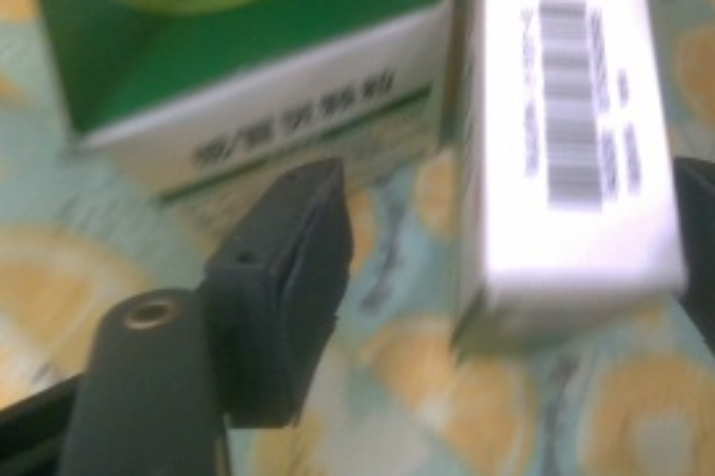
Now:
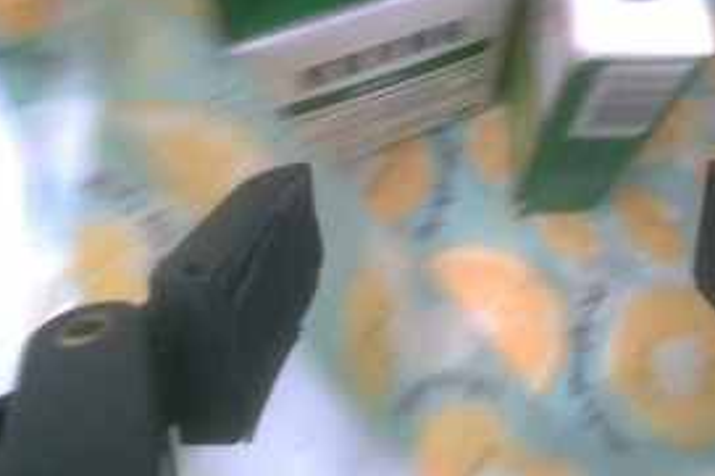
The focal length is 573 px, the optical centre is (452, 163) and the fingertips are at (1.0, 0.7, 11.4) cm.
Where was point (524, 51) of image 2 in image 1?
[465, 90]
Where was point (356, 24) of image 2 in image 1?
[255, 92]
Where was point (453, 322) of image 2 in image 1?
[406, 419]
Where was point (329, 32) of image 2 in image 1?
[222, 105]
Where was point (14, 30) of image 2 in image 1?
out of view
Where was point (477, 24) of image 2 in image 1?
[409, 73]
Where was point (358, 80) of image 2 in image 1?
[265, 149]
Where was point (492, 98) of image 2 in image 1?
[439, 142]
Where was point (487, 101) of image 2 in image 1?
[434, 145]
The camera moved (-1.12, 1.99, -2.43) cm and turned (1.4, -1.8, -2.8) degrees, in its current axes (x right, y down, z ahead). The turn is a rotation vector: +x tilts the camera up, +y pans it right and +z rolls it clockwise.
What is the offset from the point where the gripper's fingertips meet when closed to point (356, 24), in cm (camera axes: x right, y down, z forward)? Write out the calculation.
Match in image 1: (255, 92)
Lens distortion: small
Without the rotation = (255, 92) rotated by (-1.4, 1.8, 2.8) degrees = (279, 98)
Disparity in x = 279 − 356 = -77 px
Pixels from centre = 279 − 452 = -173 px
Depth = (focal length × move right − pixels from centre × move ahead) ÷ disparity = (573 × (-1.12) − (-173) × (-2.43)) ÷ (-77) = (-641.76 − 420.39) ÷ (-77) = -1062.15 ÷ (-77) = 13.8 cm
Right of the camera = (x − centre x) × depth ÷ focal length = (356 − 452) × 13.8 ÷ 573 = -2.3 cm
Down from the camera = (y − centre y) × depth ÷ focal length = (24 − 163) × 13.8 ÷ 573 = -3.3 cm
Offset = (right, down, depth) − fingertips = (-2.3, -3.3, 13.8) − (1.0, 0.7, 11.4) = (-3.3, -4.0, 2.4) cm
If I closed now, would that point be between the fingertips? no
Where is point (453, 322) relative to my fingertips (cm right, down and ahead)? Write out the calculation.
Match in image 1: (406, 419)
Lens distortion: small
Without the rotation = (406, 419) rotated by (-1.4, 1.8, 2.8) degrees = (411, 433)
Disparity in y = 433 − 322 = 111 px
Pixels from centre = 433 − 163 = 270 px
Depth = (focal length × move down − pixels from centre × move ahead) ÷ disparity = (573 × 1.99 − 270 × (-2.43)) ÷ 111 = (1140.27 − (-656.1)) ÷ 111 = 1796.37 ÷ 111 = 16.2 cm
Right of the camera = (x − centre x) × depth ÷ focal length = (453 − 452) × 16.2 ÷ 573 = 0.0 cm
Down from the camera = (y − centre y) × depth ÷ focal length = (322 − 163) × 16.2 ÷ 573 = 4.5 cm
Offset = (right, down, depth) − fingertips = (0.0, 4.5, 16.2) − (1.0, 0.7, 11.4) = (-1.0, 3.8, 4.8) cm
If I closed now, would that point be between the fingertips? no
